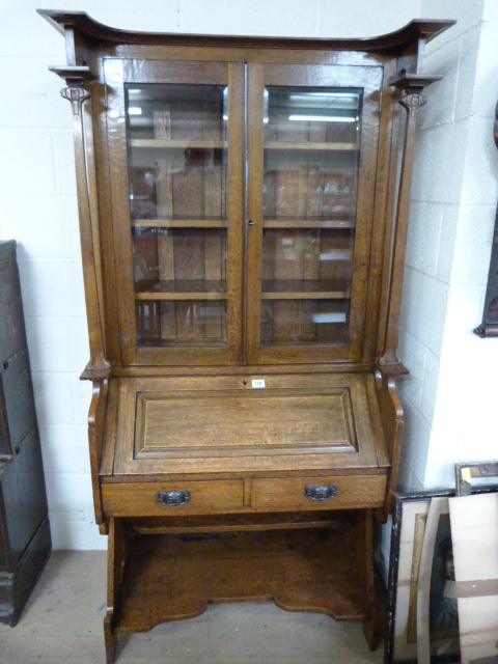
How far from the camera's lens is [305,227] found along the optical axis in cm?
148

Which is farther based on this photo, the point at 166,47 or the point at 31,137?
the point at 31,137

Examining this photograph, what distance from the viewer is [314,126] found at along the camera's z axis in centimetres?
145

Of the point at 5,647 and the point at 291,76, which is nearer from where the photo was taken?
the point at 291,76

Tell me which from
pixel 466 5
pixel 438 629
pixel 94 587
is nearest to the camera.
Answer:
pixel 466 5

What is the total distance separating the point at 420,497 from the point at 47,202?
1.54m

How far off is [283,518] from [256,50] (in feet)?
5.14

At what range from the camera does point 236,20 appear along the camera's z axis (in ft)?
5.15

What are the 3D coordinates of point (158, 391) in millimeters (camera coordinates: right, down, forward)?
(-278, 182, 1474)

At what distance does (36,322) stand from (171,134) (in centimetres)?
84

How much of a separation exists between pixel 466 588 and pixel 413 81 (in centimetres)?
136

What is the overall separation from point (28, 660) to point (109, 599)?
0.32 metres

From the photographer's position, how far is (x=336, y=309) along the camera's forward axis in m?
1.53

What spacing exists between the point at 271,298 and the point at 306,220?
0.87 feet

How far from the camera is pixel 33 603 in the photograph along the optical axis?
1750 millimetres

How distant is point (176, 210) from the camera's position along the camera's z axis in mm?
1504

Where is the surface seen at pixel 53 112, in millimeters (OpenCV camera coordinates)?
(-649, -728, 1599)

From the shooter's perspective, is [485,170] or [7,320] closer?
[485,170]

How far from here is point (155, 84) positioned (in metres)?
1.32

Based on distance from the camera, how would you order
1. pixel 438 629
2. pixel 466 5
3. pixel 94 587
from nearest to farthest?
pixel 466 5 → pixel 438 629 → pixel 94 587

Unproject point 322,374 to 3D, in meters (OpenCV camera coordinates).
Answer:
(0.23, 0.13, 1.52)

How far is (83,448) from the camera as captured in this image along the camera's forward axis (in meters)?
1.91

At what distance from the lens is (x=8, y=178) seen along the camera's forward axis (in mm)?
1639
